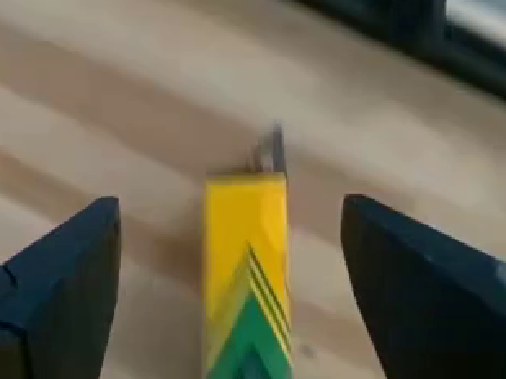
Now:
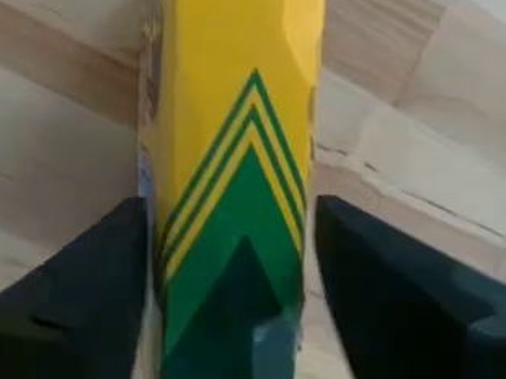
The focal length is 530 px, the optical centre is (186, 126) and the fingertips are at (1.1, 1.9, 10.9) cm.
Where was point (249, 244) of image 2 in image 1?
[254, 347]
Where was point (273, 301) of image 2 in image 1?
out of view
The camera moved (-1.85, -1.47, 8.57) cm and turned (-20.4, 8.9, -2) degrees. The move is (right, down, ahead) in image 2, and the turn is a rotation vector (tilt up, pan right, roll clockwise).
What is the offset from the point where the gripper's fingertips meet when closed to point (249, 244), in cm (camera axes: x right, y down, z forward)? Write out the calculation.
Match in image 1: (254, 347)
Lens distortion: small
Without the rotation = (254, 347) rotated by (20.4, -8.9, 2) degrees = (165, 146)
Parallax in y = 146 - 244 = -98 px
Pixels from centre = 146 - 126 = 20 px
Depth = (focal length × move down - pixels from centre × move ahead) / parallax = (530 × (-1.47) - 20 × 8.57) / (-98) = (-779.1 - 171.4) / (-98) = -950.5 / (-98) = 9.7 cm
Right of the camera = (x - centre x) × depth / focal length = (249 - 186) × 9.7 / 530 = 1.2 cm
Down from the camera = (y - centre y) × depth / focal length = (244 - 126) × 9.7 / 530 = 2.2 cm
From the fingertips = (right, down, depth) - fingertips = (1.2, 2.2, 9.7) - (1.1, 1.9, 10.9) = (0.1, 0.3, -1.2) cm
Is that point where the fingertips would close? yes
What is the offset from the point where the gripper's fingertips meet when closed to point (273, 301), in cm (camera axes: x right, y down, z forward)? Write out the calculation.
Match in image 1: out of view, so can't triangulate
Depth by eye ≈ 9.4 cm
Right of the camera = (x - centre x) × depth / focal length = (273 - 186) × 9.4 / 530 = 1.5 cm
Down from the camera = (y - centre y) × depth / focal length = (301 - 126) × 9.4 / 530 = 3.1 cm
From the fingertips = (right, down, depth) - fingertips = (1.5, 3.1, 9.4) - (1.1, 1.9, 10.9) = (0.4, 1.2, -1.5) cm
Is that point where the fingertips would close? yes
